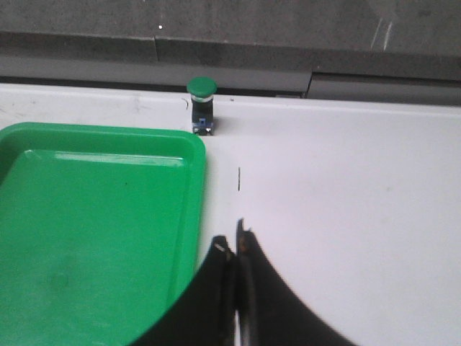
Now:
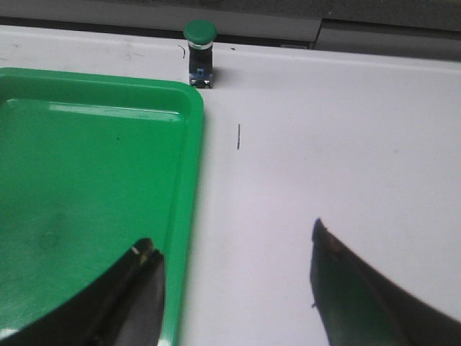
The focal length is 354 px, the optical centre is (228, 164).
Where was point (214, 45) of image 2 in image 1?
[214, 97]
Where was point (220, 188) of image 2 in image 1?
[223, 228]
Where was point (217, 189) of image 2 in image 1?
[220, 229]
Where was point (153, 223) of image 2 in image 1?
[159, 262]
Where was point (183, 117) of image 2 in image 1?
[186, 162]
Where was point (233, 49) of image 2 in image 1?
[231, 100]
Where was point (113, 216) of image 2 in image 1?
[121, 257]
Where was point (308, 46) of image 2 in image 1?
[301, 96]
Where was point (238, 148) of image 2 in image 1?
[238, 190]
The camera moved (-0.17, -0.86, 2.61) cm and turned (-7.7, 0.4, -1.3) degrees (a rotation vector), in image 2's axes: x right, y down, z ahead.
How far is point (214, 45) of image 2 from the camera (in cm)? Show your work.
In image 1: (214, 97)
Lens distortion: small
Without the rotation = (214, 97) rotated by (7.7, -0.4, 1.3) degrees = (213, 46)
Shift in x = 213 − 214 = -1 px, too small to triangulate
Estimated depth ≈ 50.5 cm
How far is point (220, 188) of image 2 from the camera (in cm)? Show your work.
In image 1: (223, 228)
Lens distortion: small
Without the rotation = (223, 228) rotated by (7.7, -0.4, 1.3) degrees = (220, 180)
Shift in y = 180 − 188 = -8 px, too small to triangulate
Estimated depth ≈ 37.8 cm
